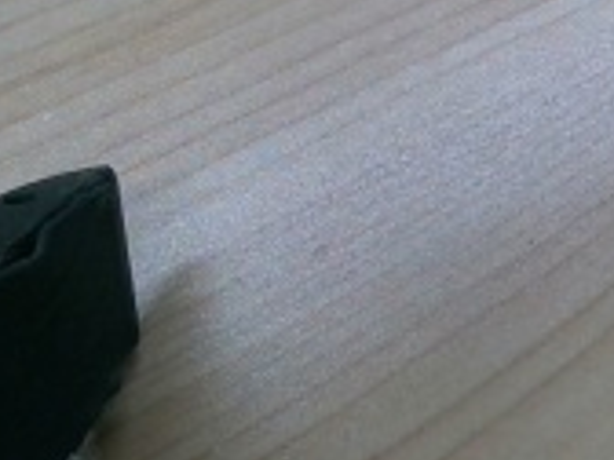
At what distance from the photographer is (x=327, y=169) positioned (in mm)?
108

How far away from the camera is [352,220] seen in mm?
104

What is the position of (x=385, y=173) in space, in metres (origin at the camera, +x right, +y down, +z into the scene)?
(0.011, -0.008, 0.106)

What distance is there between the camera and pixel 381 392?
0.096 m

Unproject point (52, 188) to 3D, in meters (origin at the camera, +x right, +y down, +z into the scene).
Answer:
(-0.025, -0.004, 0.086)

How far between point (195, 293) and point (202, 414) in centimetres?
1.5

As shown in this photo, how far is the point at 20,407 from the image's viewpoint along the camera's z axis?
0.248ft

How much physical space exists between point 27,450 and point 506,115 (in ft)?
0.226

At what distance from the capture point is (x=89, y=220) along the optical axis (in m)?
0.083

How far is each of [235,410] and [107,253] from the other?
0.083 feet

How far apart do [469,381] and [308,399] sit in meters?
0.019

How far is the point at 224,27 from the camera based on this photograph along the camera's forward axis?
118 millimetres

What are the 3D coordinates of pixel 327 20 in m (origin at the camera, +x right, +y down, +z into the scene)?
(0.003, -0.031, 0.116)

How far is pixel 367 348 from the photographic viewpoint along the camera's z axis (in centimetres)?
9.8

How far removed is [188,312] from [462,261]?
3.5cm

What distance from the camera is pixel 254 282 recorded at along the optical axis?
104 millimetres

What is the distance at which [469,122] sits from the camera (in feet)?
0.351
